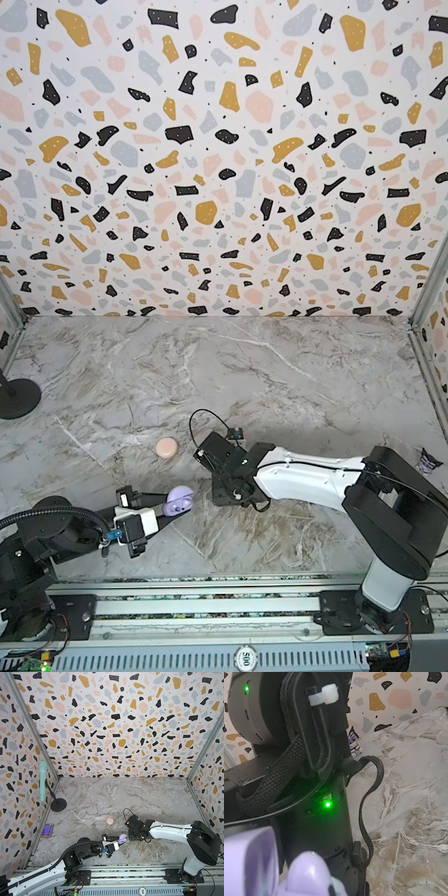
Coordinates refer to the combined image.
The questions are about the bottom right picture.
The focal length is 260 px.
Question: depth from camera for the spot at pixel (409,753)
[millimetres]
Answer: The depth is 543 mm.

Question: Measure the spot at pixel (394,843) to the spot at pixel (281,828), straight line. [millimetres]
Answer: ~249 mm

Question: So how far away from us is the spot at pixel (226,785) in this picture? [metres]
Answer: The depth is 0.151 m.

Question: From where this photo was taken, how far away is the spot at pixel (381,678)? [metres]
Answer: About 0.688 m.

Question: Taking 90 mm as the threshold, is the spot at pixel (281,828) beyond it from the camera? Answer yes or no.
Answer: Yes.

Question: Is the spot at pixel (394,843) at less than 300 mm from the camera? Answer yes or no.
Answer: No.

